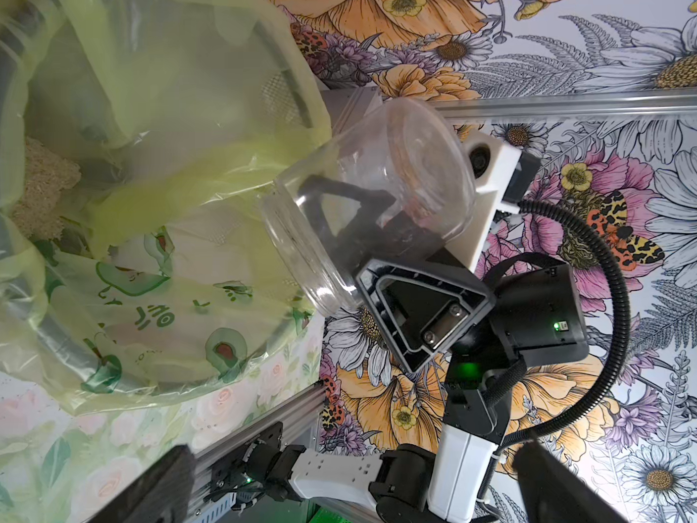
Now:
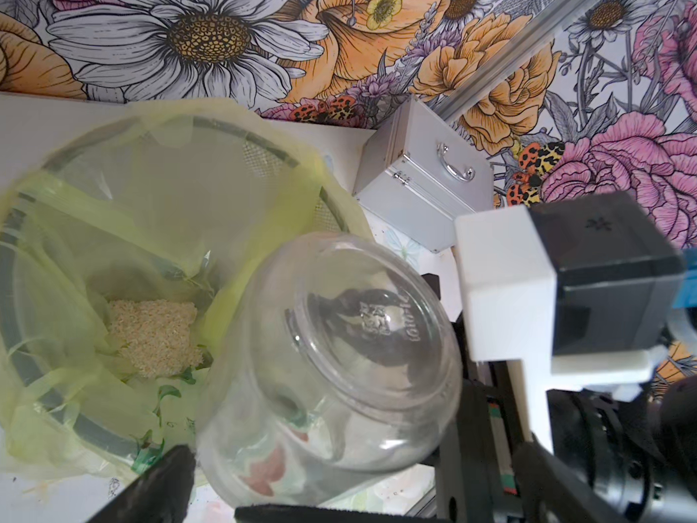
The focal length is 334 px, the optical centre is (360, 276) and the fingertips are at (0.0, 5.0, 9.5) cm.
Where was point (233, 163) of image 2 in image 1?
[252, 81]
